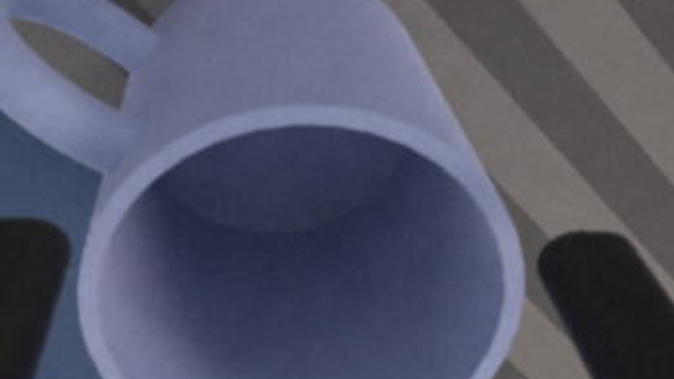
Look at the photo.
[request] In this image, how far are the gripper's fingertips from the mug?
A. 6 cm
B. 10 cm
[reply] B.
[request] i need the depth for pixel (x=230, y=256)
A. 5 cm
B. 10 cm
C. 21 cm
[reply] C.
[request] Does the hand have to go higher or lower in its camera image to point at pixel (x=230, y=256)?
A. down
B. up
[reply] A.
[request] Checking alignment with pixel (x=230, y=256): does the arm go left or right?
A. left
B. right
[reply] A.
